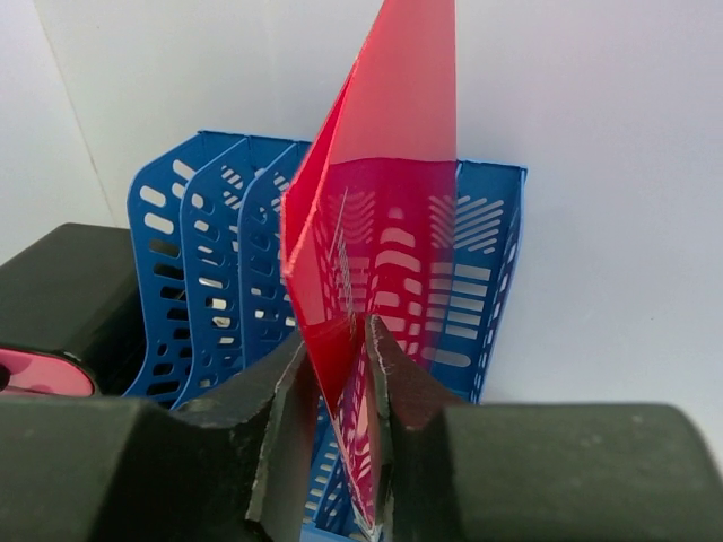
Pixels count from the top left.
how far is it the surface at (254, 25) to the surface at (586, 185)
A rough figure will do.
0.36m
Compare the surface at (543, 42) with the surface at (182, 149): which one is closer to the camera?
the surface at (543, 42)
Find the distance between the surface at (660, 253) and the camera. A rough figure will do.
0.37m
Can you tell how far the surface at (586, 185) is from the camera? A rough figure will do.
0.37m
Need the farther of the surface at (253, 200) and the surface at (254, 25) from the camera.
the surface at (254, 25)
